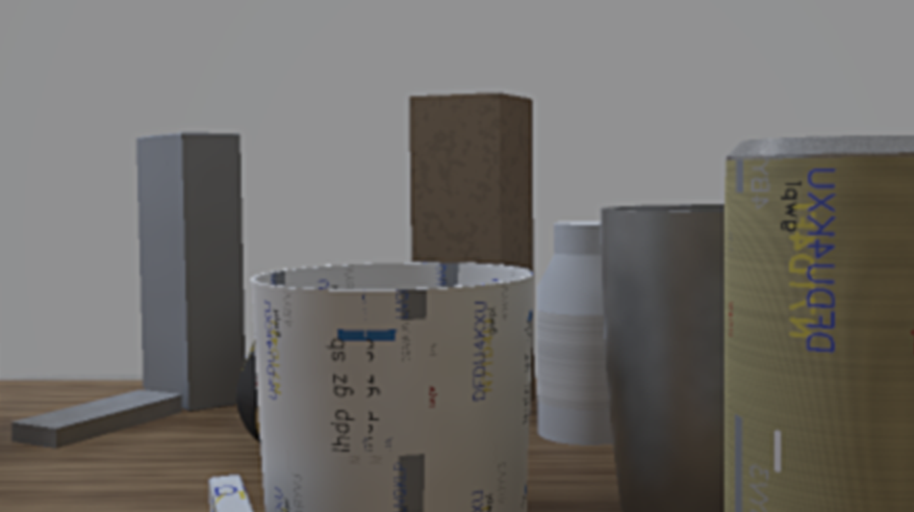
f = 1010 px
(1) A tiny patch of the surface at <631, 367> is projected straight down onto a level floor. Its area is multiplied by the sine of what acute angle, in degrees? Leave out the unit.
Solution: 3
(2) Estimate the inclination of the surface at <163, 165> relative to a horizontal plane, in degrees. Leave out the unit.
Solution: 90
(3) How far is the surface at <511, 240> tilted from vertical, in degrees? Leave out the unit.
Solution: 0
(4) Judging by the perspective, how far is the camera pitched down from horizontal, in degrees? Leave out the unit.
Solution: 4
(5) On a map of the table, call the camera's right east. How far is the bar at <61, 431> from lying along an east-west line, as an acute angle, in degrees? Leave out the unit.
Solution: 61
